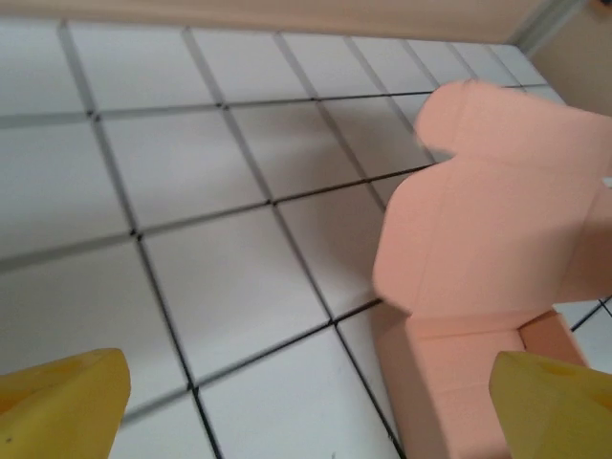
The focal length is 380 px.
The spot at pixel column 126, row 439 has a depth from the camera of 18.5 cm.
The distance between the lens and the box at column 497, row 220 is 23.9 cm.
Relative to the camera, the spot at pixel column 37, row 320 sits at a depth of 19.5 cm.
From the camera's viewpoint, the farther of the spot at pixel column 338, row 174 and the spot at pixel column 437, row 114 is the spot at pixel column 338, row 174.
The camera depth at the spot at pixel column 403, row 116 is 41.8 cm.
Of the spot at pixel column 167, row 99 and the spot at pixel column 347, row 56, the one with the larger depth is the spot at pixel column 347, row 56.
Measured point to point, the box at column 497, row 220 and the spot at pixel column 126, row 439 are 24.4 cm apart.
